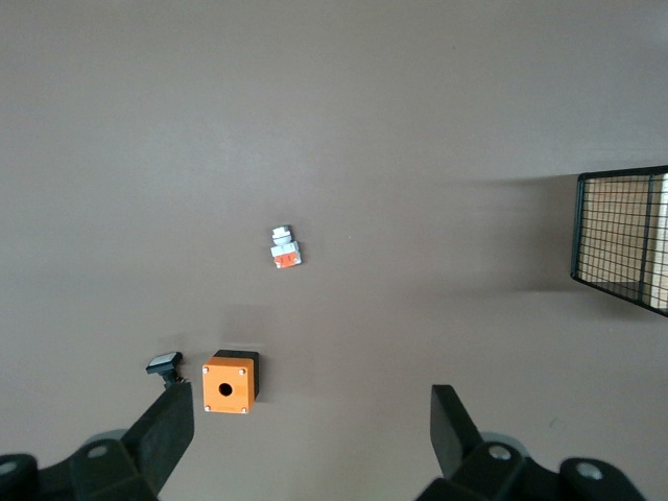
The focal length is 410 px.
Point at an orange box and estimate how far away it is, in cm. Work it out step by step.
Position in the image: (231, 381)
Endpoints: (230, 351), (230, 412)
Apparent size = 412 - 351 = 61 px
True size: about 9.5 cm
Depth = focal length * true size / apparent size = 410 * 9.5 / 61 = 63.9 cm
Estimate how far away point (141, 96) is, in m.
0.624
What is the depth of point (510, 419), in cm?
65.4
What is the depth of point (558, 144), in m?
0.585
